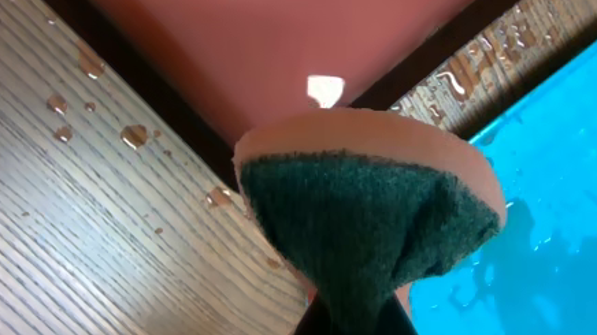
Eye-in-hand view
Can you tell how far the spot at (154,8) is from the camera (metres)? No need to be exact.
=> 0.23 m
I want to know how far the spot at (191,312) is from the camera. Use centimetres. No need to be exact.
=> 29 cm
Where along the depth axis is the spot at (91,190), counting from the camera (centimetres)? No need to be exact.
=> 26 cm
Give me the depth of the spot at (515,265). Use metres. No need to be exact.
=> 0.29 m
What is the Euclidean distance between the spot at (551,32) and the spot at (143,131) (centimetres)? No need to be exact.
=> 25 cm
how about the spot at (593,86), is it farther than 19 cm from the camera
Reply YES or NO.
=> YES
